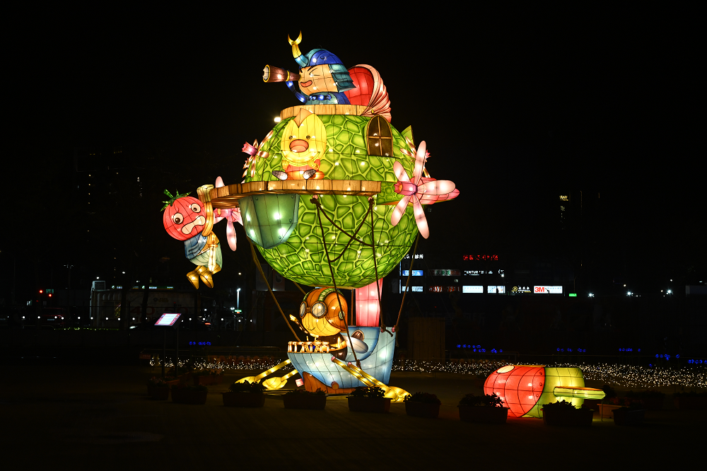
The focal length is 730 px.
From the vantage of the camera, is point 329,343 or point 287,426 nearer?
point 287,426

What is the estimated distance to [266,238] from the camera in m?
17.6

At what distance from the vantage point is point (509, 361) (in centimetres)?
3100

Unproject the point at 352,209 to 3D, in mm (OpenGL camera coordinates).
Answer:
(-26, 623, -17594)

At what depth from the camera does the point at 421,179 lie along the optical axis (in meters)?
17.8

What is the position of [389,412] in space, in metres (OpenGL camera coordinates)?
(0.78, -3.89, -16.00)

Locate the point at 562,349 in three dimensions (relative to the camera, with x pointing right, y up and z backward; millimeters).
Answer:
(11716, -6364, -40875)

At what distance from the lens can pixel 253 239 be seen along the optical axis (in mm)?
18062

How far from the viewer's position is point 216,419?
1429cm

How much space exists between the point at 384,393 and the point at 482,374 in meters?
9.70

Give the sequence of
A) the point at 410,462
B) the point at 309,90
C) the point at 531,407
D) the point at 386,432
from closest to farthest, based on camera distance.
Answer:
1. the point at 410,462
2. the point at 386,432
3. the point at 531,407
4. the point at 309,90

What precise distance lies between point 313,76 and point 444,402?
9024 mm

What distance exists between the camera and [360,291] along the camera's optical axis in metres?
19.4

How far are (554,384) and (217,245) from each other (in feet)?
31.9

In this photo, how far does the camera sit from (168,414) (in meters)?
15.1

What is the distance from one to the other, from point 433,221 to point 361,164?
55.9 meters

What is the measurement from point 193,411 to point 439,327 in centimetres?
1602

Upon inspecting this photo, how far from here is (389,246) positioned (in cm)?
1836

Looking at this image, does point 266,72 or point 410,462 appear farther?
point 266,72

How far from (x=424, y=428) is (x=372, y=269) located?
5571mm

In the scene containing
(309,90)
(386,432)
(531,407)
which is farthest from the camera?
(309,90)

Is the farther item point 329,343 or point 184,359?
point 184,359

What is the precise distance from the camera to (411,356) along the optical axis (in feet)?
99.8
